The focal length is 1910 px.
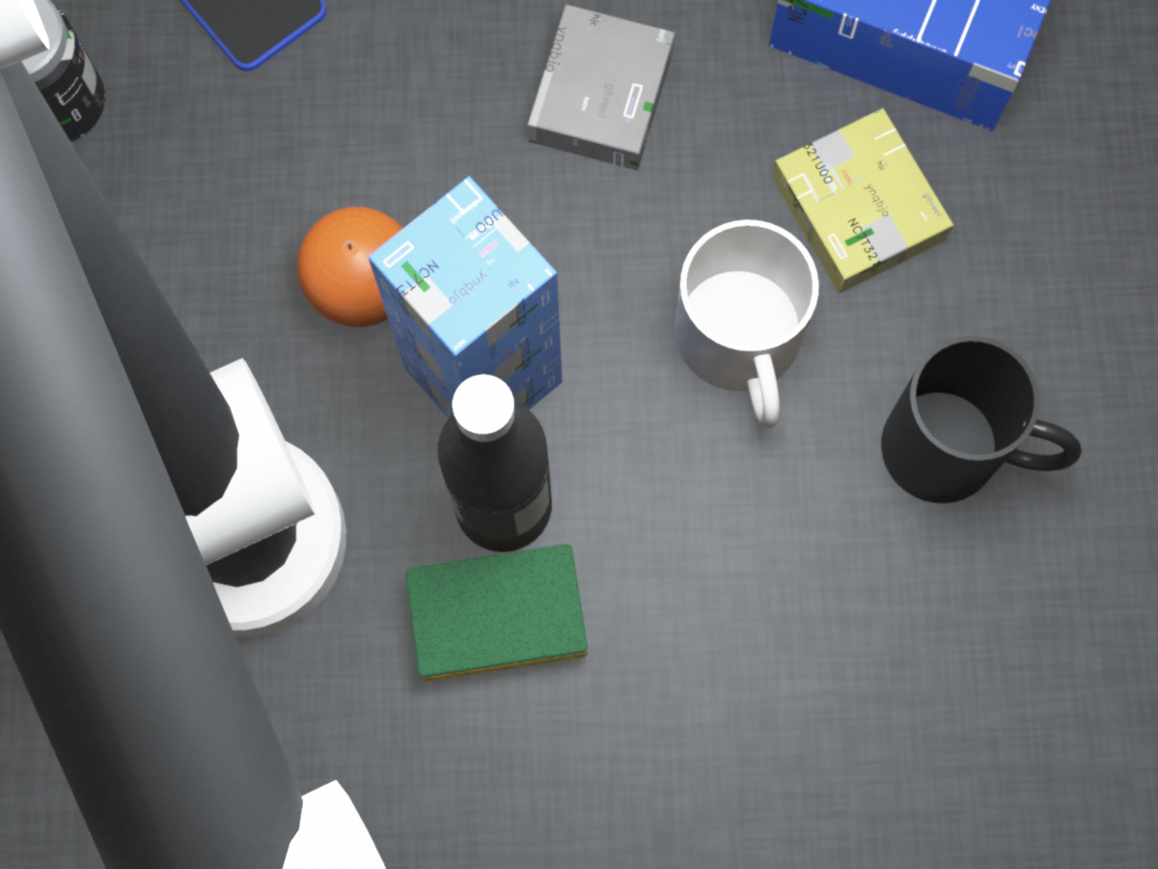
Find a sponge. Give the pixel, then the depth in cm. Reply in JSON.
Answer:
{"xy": [496, 612], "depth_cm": 112.8}

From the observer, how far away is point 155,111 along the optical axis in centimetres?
123.9

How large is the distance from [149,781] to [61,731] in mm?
34

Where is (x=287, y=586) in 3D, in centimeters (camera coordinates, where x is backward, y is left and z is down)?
(-112.5, 17.2, 9.0)

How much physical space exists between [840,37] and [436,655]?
459 mm

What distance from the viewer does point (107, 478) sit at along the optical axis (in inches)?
24.05

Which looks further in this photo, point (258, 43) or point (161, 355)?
point (258, 43)

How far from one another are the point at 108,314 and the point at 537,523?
0.404 meters

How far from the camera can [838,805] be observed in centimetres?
112.5

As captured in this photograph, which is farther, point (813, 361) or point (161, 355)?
point (813, 361)

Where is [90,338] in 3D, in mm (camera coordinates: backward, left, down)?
(-616, 158, -31)

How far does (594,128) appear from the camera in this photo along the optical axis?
1203mm

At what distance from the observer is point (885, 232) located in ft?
3.887

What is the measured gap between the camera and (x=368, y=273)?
114.2cm

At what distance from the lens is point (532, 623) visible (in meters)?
1.126

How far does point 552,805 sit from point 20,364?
60.3 cm

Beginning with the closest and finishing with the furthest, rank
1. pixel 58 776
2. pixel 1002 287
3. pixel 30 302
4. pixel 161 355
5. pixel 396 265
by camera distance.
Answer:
pixel 30 302, pixel 161 355, pixel 396 265, pixel 58 776, pixel 1002 287

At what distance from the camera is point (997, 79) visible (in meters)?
1.167

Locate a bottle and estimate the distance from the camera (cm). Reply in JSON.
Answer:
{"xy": [495, 466], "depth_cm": 100.2}
